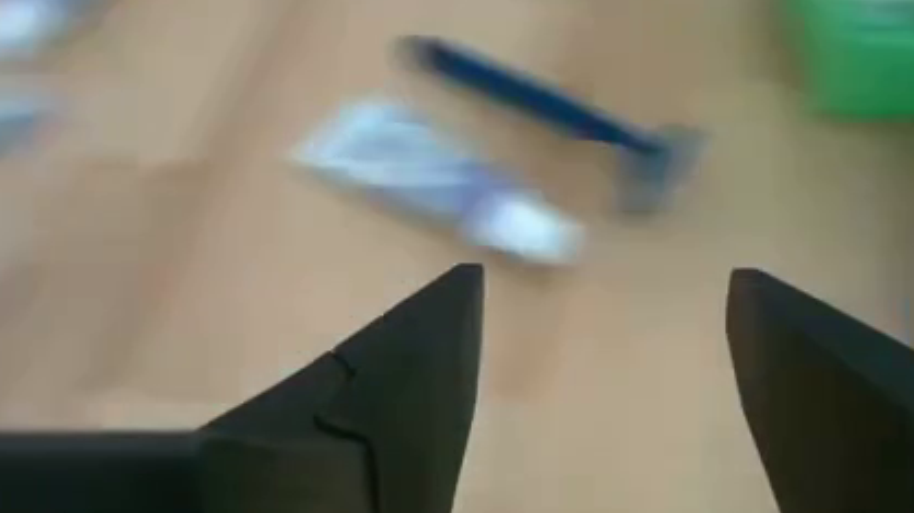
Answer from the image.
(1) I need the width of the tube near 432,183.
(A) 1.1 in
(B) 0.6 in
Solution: (A)
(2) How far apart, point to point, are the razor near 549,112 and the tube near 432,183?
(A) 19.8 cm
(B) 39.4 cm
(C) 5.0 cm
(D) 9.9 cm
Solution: (C)
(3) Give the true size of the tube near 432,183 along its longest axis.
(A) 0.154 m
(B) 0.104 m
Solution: (B)
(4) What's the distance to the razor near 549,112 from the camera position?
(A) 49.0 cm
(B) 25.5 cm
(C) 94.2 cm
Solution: (B)
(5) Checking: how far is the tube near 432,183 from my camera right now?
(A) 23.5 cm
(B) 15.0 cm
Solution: (A)
